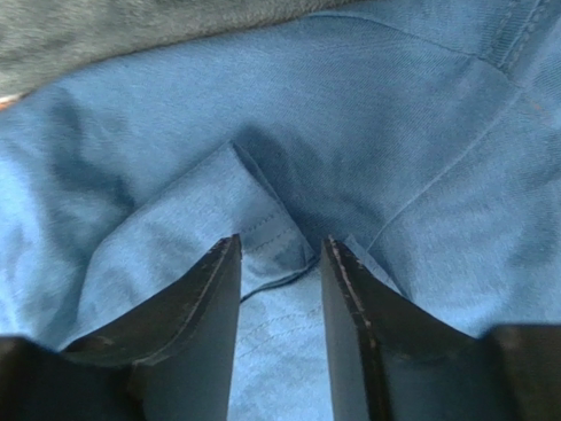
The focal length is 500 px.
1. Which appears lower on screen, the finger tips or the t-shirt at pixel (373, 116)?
the finger tips
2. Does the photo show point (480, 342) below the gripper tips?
yes
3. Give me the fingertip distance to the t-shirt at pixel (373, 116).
49 mm
